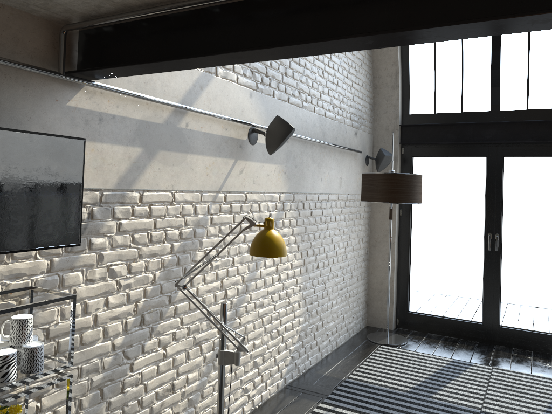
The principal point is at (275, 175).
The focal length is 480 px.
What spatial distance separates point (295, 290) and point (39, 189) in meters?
3.03

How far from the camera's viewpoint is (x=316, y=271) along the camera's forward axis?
4.79m

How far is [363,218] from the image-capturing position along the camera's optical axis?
6.06 m

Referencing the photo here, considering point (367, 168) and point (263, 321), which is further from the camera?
point (367, 168)

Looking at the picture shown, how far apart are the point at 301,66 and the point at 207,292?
7.38 feet

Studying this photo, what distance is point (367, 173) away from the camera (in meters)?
4.37

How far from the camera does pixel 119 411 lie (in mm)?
2548

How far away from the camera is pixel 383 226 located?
6207mm

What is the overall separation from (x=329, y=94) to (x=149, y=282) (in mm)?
2973

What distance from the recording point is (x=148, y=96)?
2.61 metres

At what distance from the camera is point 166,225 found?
2837mm

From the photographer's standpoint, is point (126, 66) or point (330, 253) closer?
point (126, 66)

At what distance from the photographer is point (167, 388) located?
287 cm

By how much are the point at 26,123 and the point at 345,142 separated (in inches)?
151

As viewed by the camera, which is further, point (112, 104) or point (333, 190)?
point (333, 190)

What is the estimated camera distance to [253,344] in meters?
3.76

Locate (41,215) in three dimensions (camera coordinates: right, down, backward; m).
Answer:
(-0.84, 0.14, -1.70)

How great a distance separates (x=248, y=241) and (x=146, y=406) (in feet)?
4.40

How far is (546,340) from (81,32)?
18.6 feet

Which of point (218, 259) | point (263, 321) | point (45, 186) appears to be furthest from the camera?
point (263, 321)

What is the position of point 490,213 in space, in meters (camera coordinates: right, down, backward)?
(2.57, 0.45, -5.72)

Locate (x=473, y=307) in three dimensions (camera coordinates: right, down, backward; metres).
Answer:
(3.10, 2.07, -7.49)

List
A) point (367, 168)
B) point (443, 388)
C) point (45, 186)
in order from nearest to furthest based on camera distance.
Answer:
point (45, 186) → point (443, 388) → point (367, 168)
